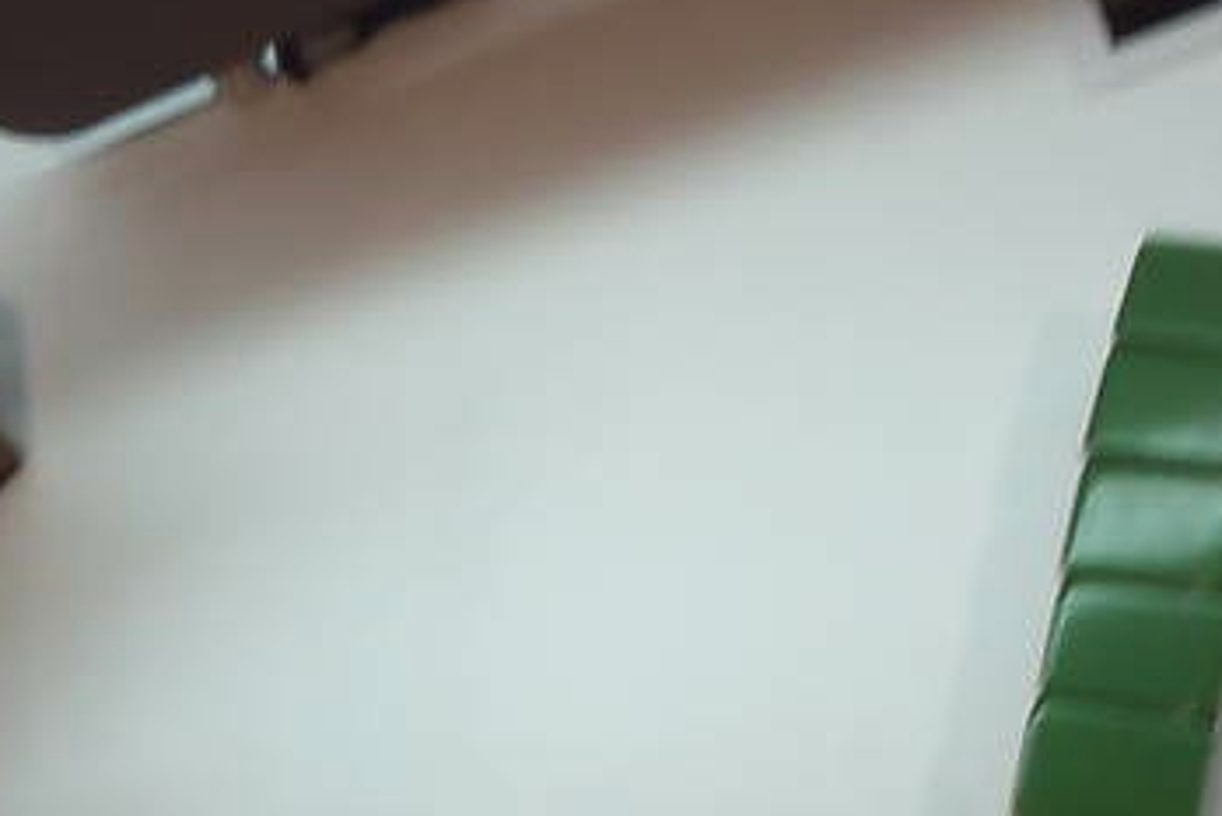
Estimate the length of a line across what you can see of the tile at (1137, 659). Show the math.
Actual span ≈ 3.1 cm
Edges: (1131, 705), (1148, 587)
Apparent span = √((1148 − 1131)² + (705 − 587)²) = 119 px
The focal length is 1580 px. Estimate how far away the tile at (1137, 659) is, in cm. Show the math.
Depth = focal length × actual span ÷ apparent span = 1580 × 3.1 ÷ 119 = 41.2 cm
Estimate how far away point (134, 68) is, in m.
0.632
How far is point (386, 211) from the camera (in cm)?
61.8
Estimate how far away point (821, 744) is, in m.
0.473
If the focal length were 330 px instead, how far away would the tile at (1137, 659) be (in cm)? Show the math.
Depth = focal length × actual span ÷ apparent span = 330 × 3.1 ÷ 119 = 8.6 cm
